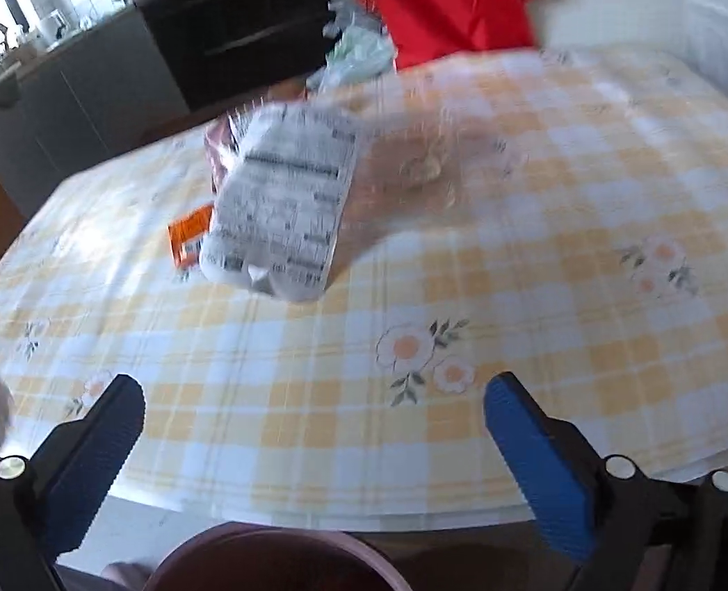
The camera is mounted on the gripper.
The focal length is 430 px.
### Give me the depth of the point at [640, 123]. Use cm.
37.7

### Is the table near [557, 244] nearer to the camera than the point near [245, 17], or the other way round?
table

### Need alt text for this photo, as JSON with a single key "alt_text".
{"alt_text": "Gripper with two blue-padded fingers facing a table with a few packages on it"}

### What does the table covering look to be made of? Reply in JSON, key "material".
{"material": "plastic or vinyl-coated cloth"}

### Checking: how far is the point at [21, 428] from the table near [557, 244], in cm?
51.1

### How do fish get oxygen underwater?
Most fish use their gills to take dissolved oxygen from the water.

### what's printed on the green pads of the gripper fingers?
The pads are blue, with no visible print.

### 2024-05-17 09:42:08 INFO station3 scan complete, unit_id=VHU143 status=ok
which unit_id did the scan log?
The scan logged unit_id VHU143.

